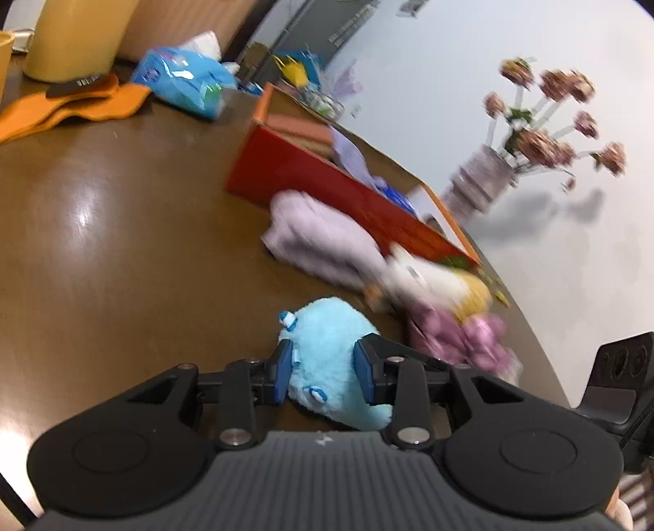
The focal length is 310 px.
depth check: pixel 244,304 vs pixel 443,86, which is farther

Ranking pixel 244,304 and pixel 443,86 by depth, the farther comes out as pixel 443,86.

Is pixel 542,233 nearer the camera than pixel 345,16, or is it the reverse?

Of pixel 542,233 and pixel 345,16, the lower depth value goes to pixel 542,233.

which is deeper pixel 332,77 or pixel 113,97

Comparing how far pixel 332,77 and pixel 113,97 are from the camera, the farther is pixel 332,77.

